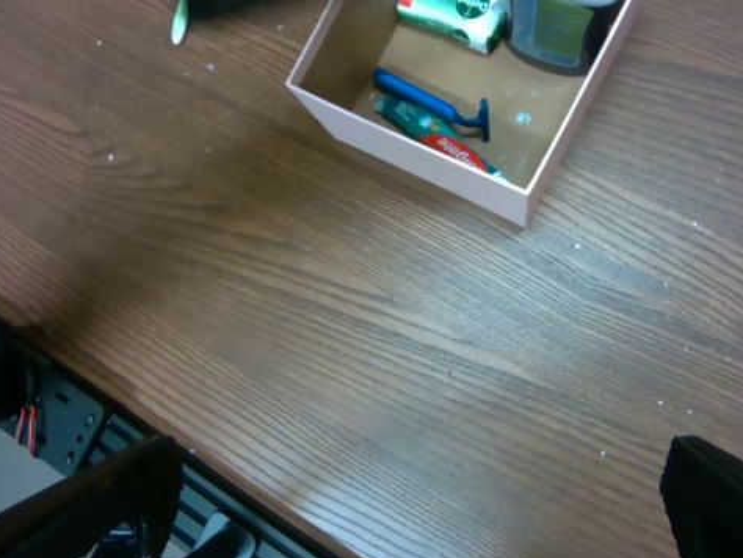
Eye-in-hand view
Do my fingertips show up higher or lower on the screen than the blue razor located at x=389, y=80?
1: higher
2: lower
2
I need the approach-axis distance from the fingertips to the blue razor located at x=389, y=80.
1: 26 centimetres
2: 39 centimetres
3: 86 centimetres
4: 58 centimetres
2
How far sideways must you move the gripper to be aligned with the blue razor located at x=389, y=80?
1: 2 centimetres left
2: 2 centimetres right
1
